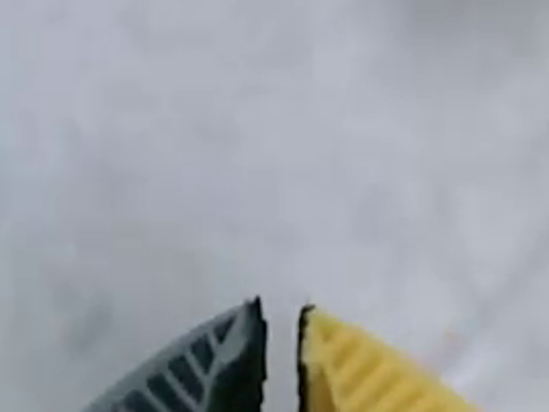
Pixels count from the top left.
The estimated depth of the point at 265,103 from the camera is 0.181 m.
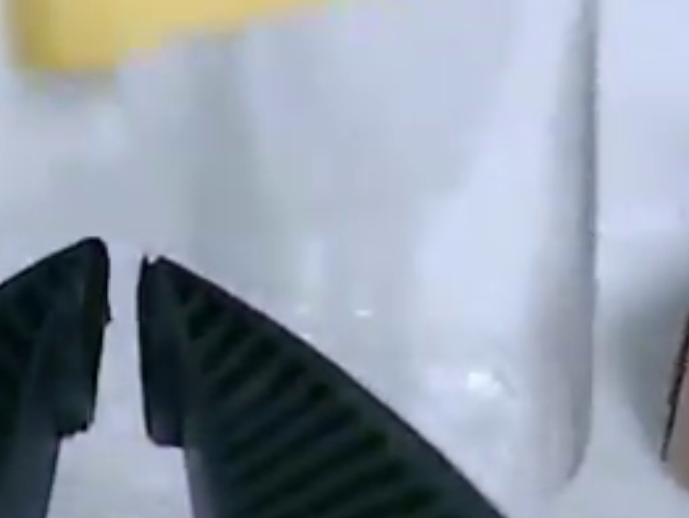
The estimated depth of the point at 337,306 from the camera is 0.295 m.
